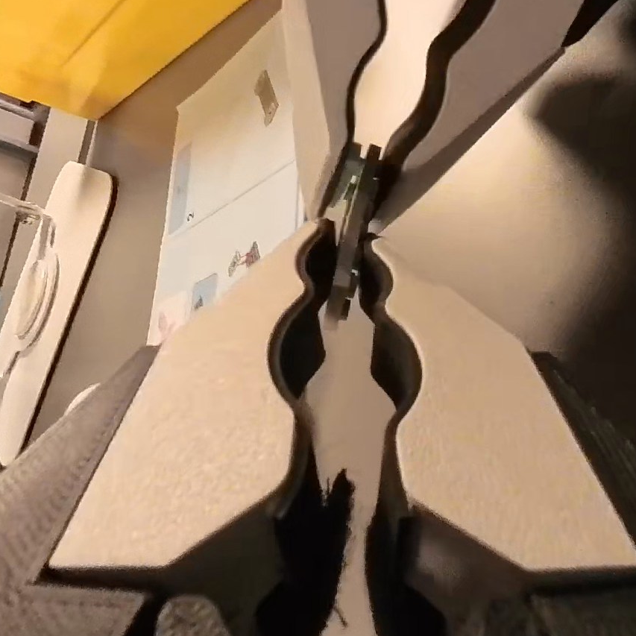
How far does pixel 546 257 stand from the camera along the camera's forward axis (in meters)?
0.154

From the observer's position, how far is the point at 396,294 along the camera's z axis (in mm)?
108

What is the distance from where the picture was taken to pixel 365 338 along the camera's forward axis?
20.0cm

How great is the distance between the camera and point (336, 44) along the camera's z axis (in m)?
0.125

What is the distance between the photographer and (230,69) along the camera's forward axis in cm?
32.9

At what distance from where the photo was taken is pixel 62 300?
0.445m

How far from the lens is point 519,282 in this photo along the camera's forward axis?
0.159 m

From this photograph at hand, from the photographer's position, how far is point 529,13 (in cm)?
12.1

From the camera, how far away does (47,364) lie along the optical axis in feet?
1.427
